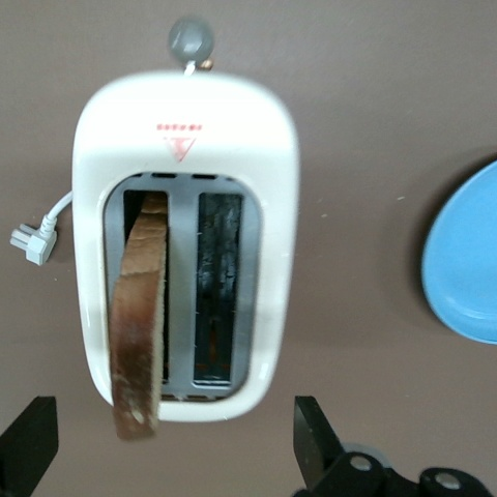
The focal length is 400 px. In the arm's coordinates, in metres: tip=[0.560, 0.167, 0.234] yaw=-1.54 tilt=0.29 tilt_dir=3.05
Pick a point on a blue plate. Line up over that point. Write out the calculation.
Blue plate: at (475, 261)
Going straight down, the gripper lands at: (190, 301)
Gap right in the picture: about 0.272 m
Gap up in the picture: about -0.037 m (as if seen from straight overhead; perspective puts the point's pixel above the landing spot)
Picture right, in the arm's axes = (cos(yaw), sin(yaw)) = (cos(-1.54), sin(-1.54)) = (0.031, -1.000)
Picture up, in the arm's axes = (-sin(yaw), cos(yaw)) = (1.000, 0.031)
Move = gap right * picture right + gap up * picture up = 0.272 * (0.031, -1.000) + (-0.037) * (1.000, 0.031) = (-0.029, -0.273) m
New position = tip + move = (0.560, 0.167) + (-0.029, -0.273) = (0.531, -0.106) m
Length of the move = sqrt((-0.029)^2 + (-0.273)^2) = 0.275 m
Already lined up (within 0.02 m)? 0.275 >= 0.02, so no
